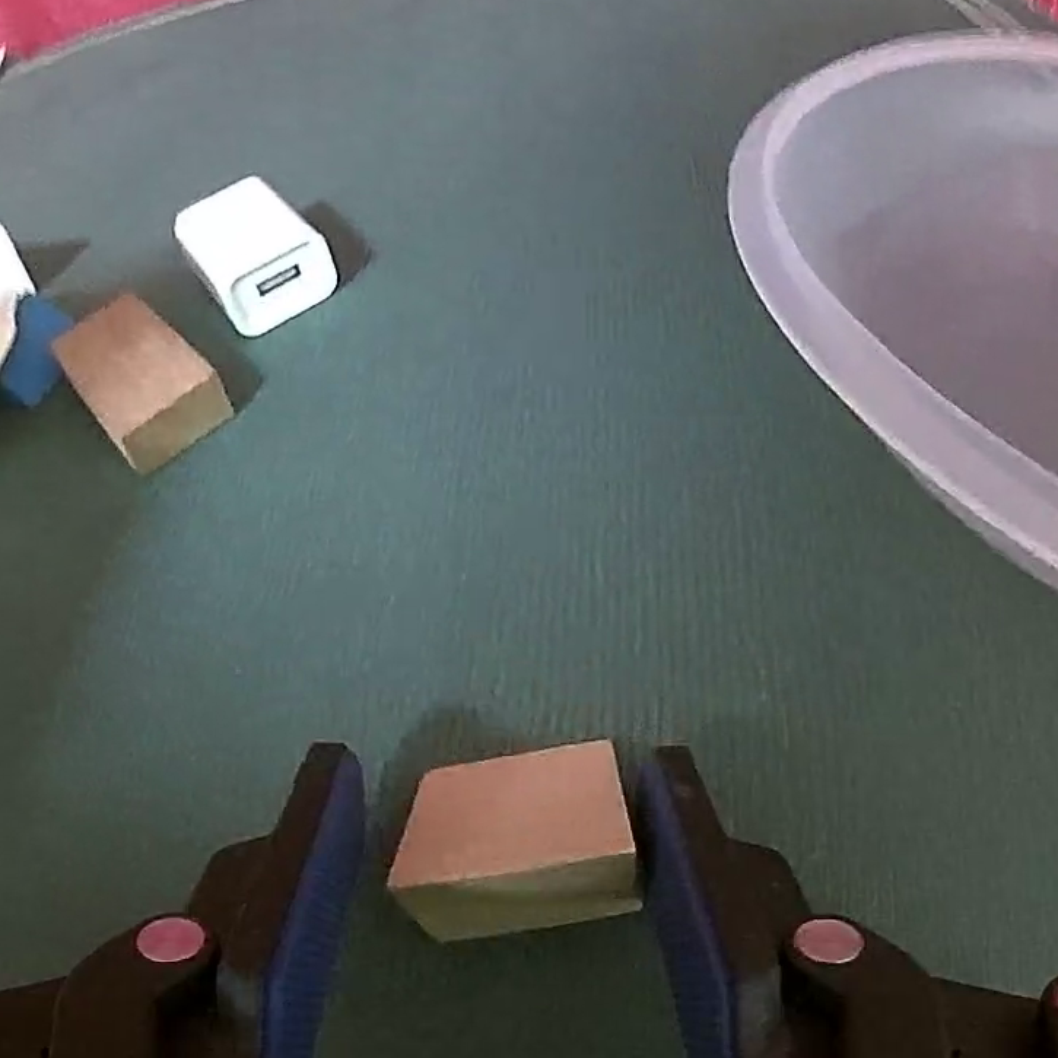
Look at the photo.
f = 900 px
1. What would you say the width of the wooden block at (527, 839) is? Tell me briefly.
0.031m, roughly.
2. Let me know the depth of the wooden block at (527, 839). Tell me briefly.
About 0.112m from the camera.
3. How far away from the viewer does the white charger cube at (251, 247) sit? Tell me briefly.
Its depth is about 0.215m.
